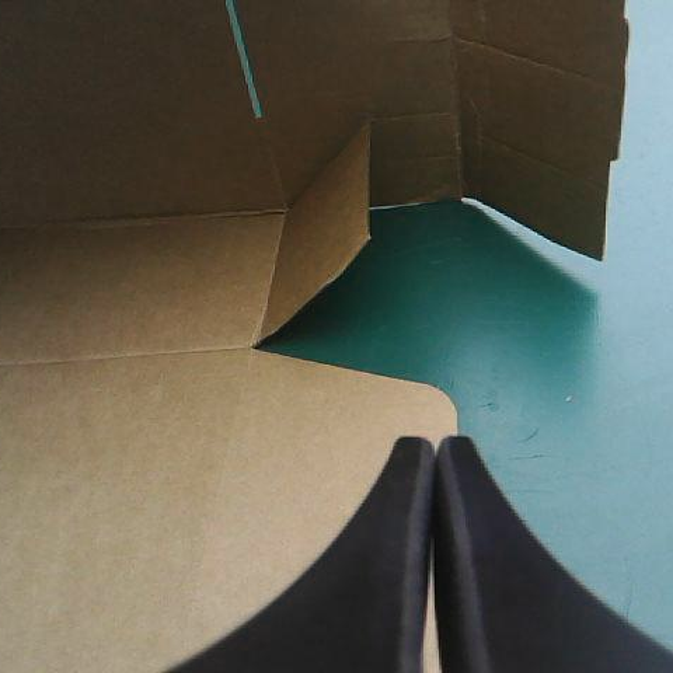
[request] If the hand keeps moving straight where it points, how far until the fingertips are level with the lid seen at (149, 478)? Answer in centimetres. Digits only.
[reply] 13.6
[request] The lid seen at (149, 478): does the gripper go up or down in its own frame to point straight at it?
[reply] down
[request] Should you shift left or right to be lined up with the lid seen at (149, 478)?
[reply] left
